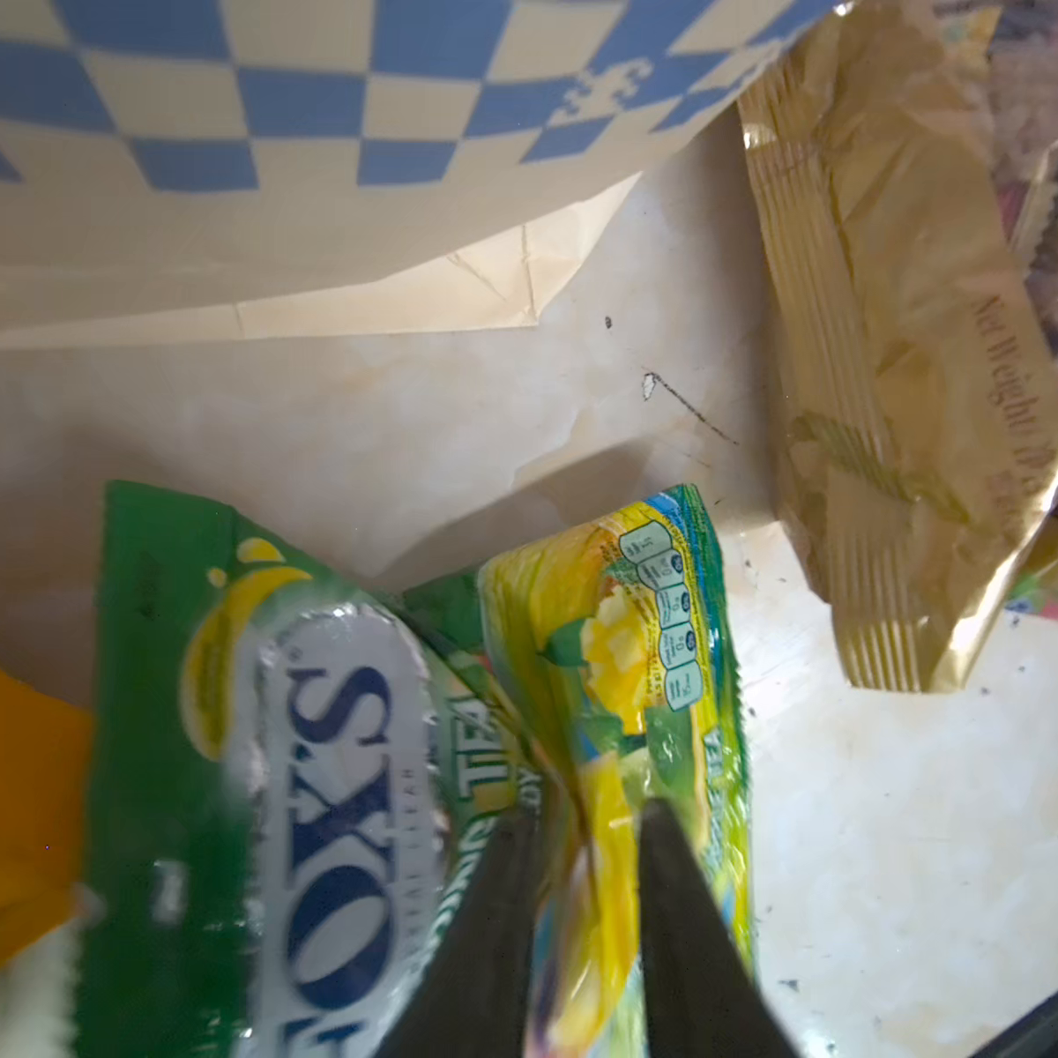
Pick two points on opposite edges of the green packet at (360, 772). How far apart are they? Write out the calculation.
True span ≈ 12.4 cm
Edges: (92, 770), (746, 775)
Span in the image = √((746 - 92)² + (775 - 770)²) = 654 px
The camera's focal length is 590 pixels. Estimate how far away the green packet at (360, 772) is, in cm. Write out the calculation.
Depth = focal length · true span / span in the image = 590 · 12.4 / 654 = 11.2 cm
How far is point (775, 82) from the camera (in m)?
0.150
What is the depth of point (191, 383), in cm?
14.5
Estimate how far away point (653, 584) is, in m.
0.131
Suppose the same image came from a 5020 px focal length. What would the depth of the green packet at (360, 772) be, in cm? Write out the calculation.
Depth = focal length · true span / span in the image = 5020 · 12.4 / 654 = 95.2 cm
